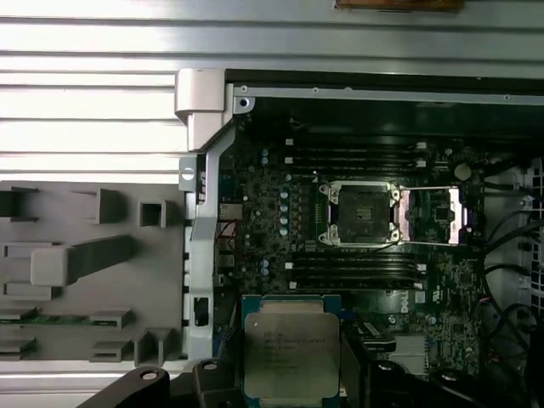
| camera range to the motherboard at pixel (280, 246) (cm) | 38.4 |
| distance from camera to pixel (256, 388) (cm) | 15.0 |
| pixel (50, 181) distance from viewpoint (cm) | 39.0 |
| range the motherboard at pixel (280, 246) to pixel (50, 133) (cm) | 30.4 |
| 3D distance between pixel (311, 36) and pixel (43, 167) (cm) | 35.6 |
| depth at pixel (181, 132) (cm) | 39.9 |
